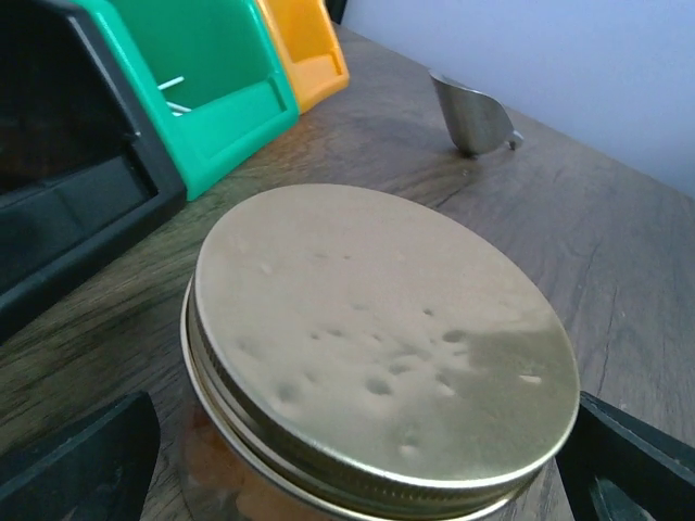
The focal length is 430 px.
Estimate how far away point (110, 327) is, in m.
0.135
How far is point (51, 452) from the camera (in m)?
0.066
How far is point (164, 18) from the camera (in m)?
0.243
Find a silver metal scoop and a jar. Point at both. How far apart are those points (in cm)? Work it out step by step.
Silver metal scoop: pixel (479, 124), depth ≈ 33.7 cm
Jar: pixel (382, 369), depth ≈ 7.3 cm
Gap across the image ≈ 16.1 cm
Depth gap = 33.7 − 7.3 = 26.4 cm
Total distance = √(gap across the image² + depth gap²) = √(16.1² + 26.4²) = 30.9 cm
